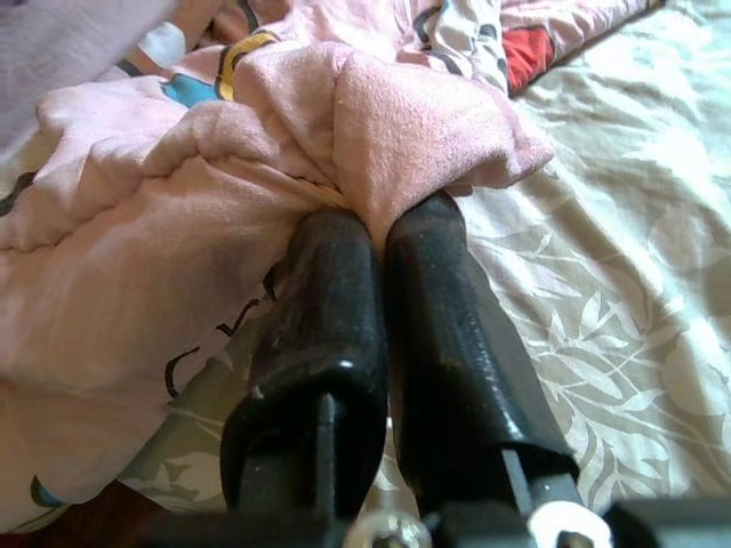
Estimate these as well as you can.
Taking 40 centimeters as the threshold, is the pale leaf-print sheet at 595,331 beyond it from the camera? Nope
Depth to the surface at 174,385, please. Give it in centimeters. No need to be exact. 26 centimeters
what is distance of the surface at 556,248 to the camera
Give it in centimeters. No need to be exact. 35 centimeters
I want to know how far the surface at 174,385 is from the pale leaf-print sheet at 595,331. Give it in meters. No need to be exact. 0.28 meters
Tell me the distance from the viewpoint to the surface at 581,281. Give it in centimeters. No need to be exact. 33 centimeters
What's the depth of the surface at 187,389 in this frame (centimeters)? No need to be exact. 29 centimeters
